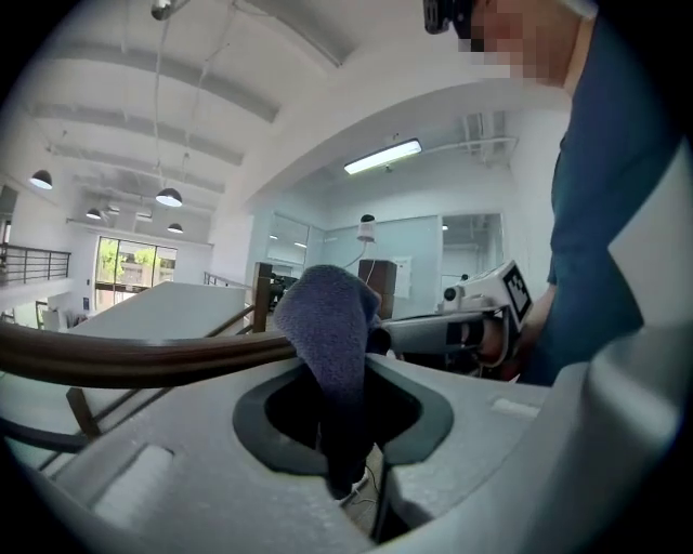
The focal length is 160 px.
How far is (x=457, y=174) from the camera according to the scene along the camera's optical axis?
2.142 metres

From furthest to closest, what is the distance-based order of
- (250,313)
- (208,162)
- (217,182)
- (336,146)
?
(217,182)
(208,162)
(250,313)
(336,146)

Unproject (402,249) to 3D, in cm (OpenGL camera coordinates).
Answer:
(94.3, 43.0, -261.7)

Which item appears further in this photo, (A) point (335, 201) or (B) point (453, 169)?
(A) point (335, 201)

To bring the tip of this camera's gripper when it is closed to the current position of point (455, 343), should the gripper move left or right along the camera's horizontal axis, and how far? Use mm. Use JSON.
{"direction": "right", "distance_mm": 113}

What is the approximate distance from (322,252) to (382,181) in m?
2.002

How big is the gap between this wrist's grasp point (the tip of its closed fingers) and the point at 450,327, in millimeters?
117

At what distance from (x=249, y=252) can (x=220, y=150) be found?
8.146ft

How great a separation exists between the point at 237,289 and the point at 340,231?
244.9 cm

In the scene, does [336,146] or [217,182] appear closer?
[336,146]

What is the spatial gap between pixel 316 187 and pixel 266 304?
2975mm

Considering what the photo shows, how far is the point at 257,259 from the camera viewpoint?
2.577m

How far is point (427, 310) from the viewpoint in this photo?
2.304 meters

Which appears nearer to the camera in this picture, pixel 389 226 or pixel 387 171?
pixel 387 171

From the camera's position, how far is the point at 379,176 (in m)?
2.982

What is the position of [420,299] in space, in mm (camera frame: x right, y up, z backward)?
(1157, -369, -2375)

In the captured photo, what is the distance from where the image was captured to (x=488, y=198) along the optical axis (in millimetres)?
1853

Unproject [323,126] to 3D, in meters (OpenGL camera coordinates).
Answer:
(-0.177, 1.197, -1.036)

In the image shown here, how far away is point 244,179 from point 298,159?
1.909 meters

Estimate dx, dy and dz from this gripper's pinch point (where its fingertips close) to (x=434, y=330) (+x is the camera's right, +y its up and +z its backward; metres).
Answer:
(0.091, -0.008, -0.054)

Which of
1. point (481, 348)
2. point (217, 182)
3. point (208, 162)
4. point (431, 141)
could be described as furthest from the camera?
point (217, 182)

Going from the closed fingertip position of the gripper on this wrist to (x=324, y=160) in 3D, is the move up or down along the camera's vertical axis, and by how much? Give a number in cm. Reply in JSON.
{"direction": "up", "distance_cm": 102.3}

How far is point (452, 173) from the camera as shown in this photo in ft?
7.197

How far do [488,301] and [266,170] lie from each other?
7.303 feet

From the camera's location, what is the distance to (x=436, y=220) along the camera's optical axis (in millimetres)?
2334

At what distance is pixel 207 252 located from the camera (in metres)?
5.293

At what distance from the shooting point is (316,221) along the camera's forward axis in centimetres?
362.9
